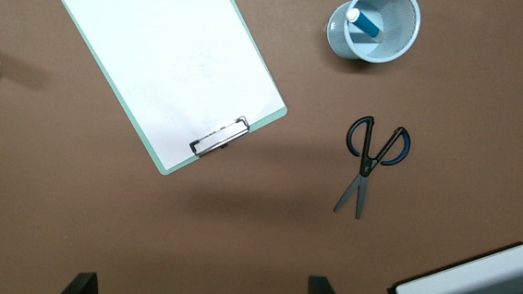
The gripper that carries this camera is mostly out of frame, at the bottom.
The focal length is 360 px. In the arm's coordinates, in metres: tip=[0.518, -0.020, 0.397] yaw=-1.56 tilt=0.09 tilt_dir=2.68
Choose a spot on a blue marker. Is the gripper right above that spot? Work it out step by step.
Blue marker: at (365, 23)
Going straight down, the gripper lands at: (229, 143)
Gap right in the image ≈ 0.170 m
Gap up in the image ≈ 0.162 m
Image right, in the arm's axes = (cos(yaw), sin(yaw)) = (cos(-1.56), sin(-1.56)) = (0.011, -1.000)
Image up, in the arm's axes = (-sin(yaw), cos(yaw)) = (1.000, 0.011)
Move = gap right · image right + gap up · image up = 0.170 · (0.011, -1.000) + 0.162 · (1.000, 0.011) = (0.164, -0.168) m
New position = tip + move = (0.518, -0.020) + (0.164, -0.168) = (0.682, -0.188) m
Distance to move = √(0.164² + (-0.168)²) = 0.235 m
Lined up (within 0.02 m)? 0.235 ≥ 0.02, so no
